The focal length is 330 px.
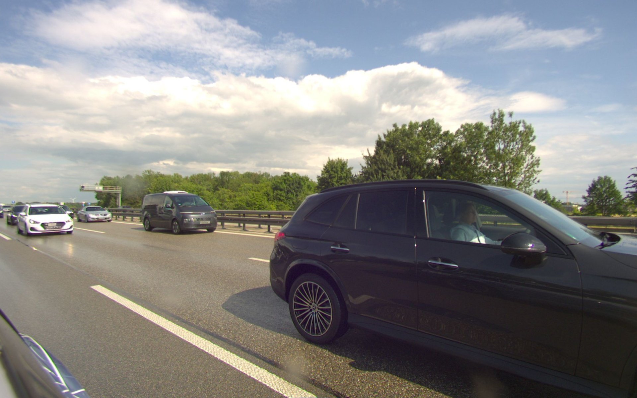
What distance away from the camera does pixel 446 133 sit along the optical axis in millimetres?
39027

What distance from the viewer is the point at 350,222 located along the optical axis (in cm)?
398

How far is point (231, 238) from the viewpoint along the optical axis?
13.5m

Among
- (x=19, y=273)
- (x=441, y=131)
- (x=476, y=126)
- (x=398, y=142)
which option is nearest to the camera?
(x=19, y=273)

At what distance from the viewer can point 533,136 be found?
32.0 metres

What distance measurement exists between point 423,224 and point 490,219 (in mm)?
1367

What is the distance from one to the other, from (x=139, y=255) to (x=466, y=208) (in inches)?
362

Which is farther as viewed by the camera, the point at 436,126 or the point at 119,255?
the point at 436,126

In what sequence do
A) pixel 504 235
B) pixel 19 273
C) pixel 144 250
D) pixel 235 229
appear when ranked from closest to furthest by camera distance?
pixel 504 235 → pixel 19 273 → pixel 144 250 → pixel 235 229

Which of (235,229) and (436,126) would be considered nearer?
(235,229)

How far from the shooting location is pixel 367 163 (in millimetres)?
41674

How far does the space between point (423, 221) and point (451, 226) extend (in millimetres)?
535

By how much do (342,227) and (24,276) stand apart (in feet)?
23.8

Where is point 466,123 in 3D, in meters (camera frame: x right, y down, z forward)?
(16.68, -7.82, 36.07)

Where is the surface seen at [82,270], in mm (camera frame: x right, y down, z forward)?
(-5112, 1560, 7311)

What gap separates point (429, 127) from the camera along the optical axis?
129ft

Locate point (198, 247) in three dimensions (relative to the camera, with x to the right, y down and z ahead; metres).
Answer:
(-3.84, 1.62, 11.06)

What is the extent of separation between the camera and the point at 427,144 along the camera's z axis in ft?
142

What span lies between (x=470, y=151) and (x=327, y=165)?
18.1m

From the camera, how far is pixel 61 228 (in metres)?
16.1

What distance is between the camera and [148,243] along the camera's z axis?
12.3 m

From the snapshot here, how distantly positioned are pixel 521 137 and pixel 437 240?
34.7 metres

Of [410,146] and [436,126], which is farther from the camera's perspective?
[410,146]
